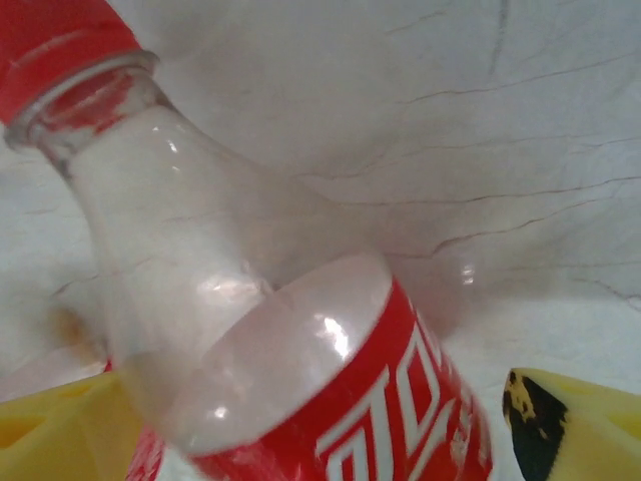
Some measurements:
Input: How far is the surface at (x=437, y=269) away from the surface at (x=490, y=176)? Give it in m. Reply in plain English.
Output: Approximately 0.029 metres.
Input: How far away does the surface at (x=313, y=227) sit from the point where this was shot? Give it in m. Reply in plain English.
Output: Approximately 0.110 metres.
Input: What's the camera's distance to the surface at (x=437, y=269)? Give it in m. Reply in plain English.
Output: Somewhere near 0.111 metres.
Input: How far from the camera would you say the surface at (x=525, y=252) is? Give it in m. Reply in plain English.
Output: Somewhere near 0.103 metres.
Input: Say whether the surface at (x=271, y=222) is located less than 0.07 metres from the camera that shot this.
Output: no
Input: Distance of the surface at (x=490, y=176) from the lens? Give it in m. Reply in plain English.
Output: Roughly 0.097 metres from the viewpoint.
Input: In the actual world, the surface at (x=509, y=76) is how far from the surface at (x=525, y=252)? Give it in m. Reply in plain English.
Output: I'd say 0.044 metres.
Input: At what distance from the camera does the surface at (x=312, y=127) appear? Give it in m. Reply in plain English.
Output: Somewhere near 0.101 metres.
